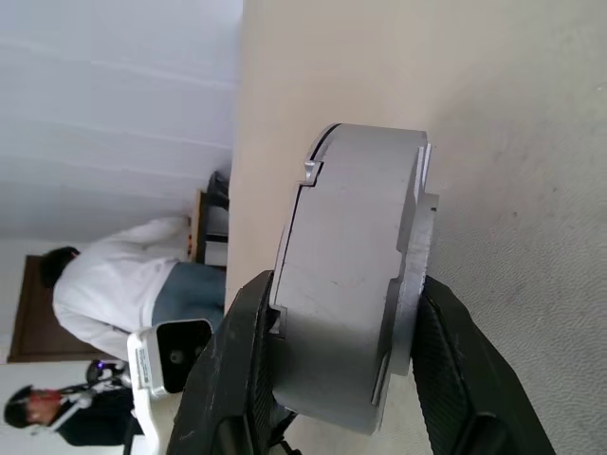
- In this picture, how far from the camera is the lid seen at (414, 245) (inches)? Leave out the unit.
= 3.2
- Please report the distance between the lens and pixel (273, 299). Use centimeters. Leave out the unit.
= 7.9
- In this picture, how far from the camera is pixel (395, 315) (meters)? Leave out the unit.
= 0.076
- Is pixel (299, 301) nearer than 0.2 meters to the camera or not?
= yes
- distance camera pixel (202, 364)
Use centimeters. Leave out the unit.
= 6.7
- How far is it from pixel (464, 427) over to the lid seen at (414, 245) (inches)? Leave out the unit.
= 1.4
